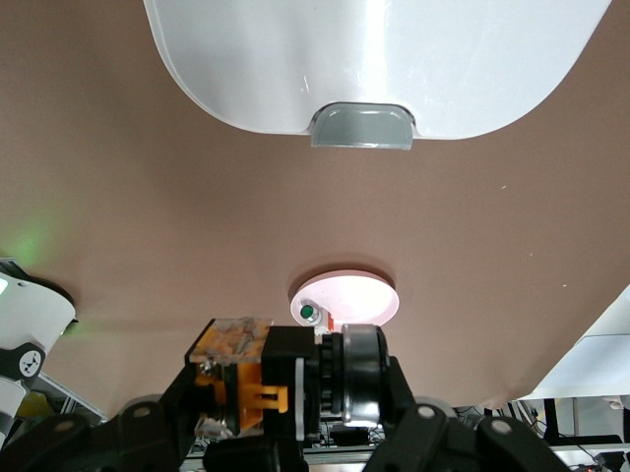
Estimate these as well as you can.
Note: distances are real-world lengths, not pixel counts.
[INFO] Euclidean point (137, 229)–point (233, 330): 42.3 cm
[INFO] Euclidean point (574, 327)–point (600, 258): 24.0 cm
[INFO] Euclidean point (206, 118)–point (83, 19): 12.6 cm
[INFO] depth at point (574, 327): 76.6 cm
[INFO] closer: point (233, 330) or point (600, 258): point (233, 330)
